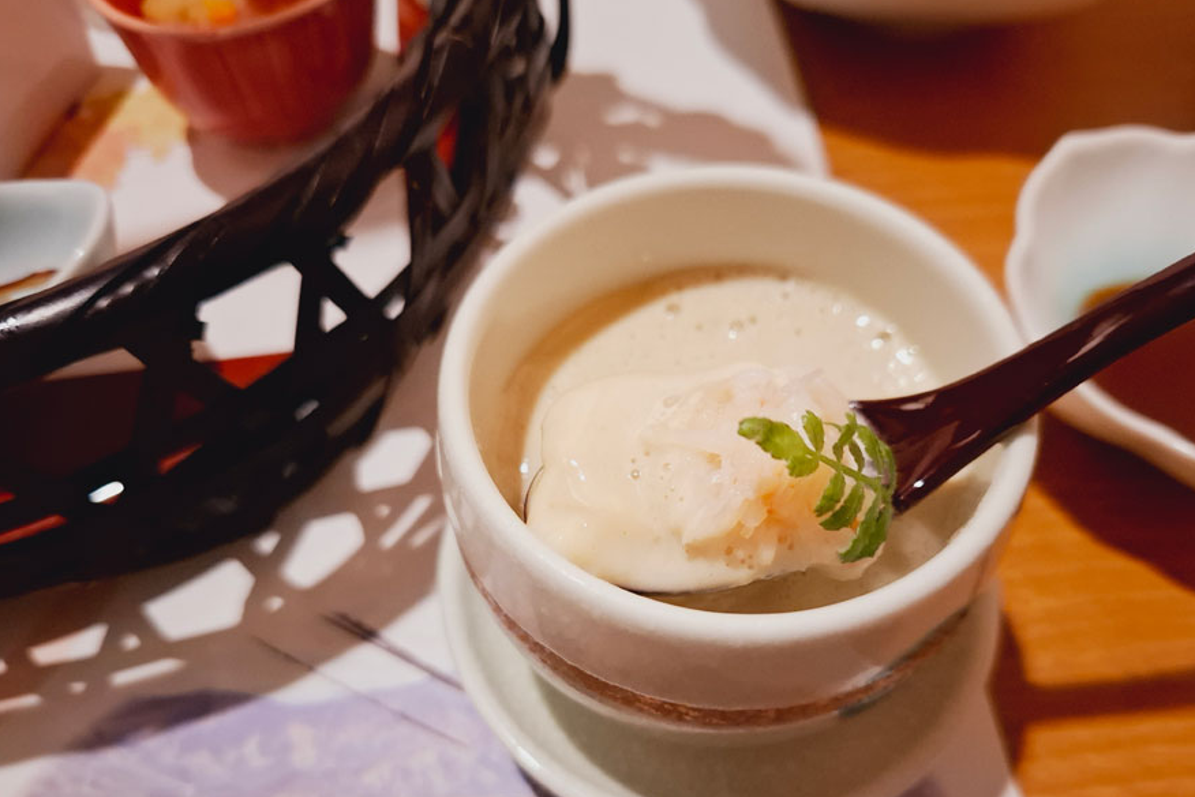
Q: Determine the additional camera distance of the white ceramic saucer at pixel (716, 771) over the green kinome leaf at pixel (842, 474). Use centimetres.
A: 2.7 centimeters
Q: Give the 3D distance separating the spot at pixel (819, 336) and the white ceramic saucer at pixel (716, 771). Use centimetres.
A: 7.6 centimeters
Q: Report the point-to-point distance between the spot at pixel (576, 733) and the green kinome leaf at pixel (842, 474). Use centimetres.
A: 6.3 centimeters
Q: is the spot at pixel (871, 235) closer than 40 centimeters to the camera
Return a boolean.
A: True
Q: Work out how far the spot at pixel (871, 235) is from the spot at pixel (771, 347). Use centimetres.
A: 2.6 centimeters
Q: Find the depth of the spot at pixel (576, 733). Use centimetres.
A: 18.8 centimeters
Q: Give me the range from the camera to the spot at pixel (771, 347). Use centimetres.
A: 20.6 centimeters
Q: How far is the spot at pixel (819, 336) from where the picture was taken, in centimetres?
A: 20.5 centimeters
